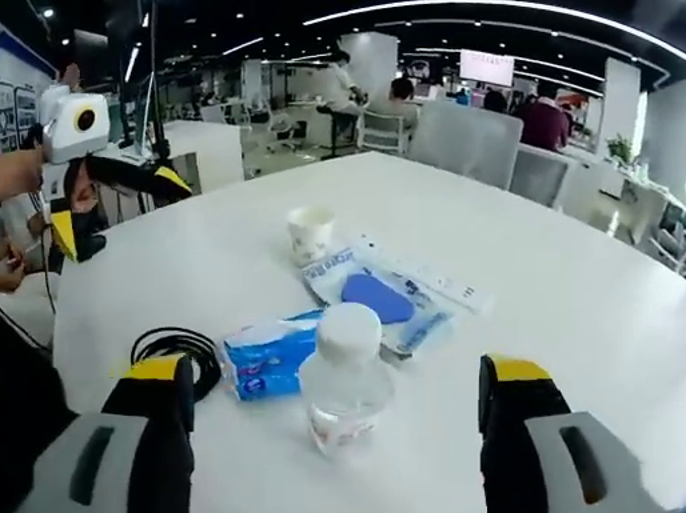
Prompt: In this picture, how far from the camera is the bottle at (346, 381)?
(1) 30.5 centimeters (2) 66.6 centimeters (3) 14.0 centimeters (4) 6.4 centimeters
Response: 3

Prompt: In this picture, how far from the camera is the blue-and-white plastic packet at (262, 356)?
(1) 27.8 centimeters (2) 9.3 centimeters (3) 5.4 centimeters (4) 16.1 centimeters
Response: 1

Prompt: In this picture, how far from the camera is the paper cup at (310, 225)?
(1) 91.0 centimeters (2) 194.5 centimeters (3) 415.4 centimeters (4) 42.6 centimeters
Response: 4

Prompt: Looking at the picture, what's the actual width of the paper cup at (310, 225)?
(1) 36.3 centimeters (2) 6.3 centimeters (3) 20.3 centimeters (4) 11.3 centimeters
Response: 2

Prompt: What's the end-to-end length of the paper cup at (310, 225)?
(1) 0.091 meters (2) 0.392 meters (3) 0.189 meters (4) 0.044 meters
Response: 1

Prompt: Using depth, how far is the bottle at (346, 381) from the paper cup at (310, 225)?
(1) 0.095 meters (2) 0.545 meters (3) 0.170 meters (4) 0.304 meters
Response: 4

